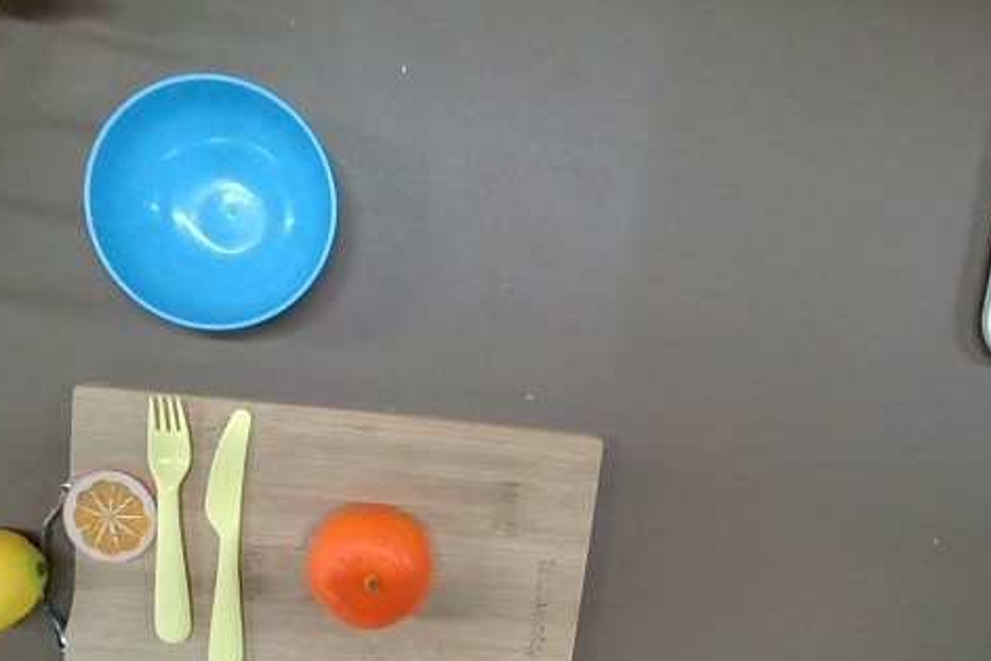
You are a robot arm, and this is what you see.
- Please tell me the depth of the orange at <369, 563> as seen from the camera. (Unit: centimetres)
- 47.0cm
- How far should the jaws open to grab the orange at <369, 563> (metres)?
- 0.073m
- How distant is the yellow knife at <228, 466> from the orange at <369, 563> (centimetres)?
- 11.2cm
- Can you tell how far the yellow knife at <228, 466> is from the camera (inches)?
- 19.9in
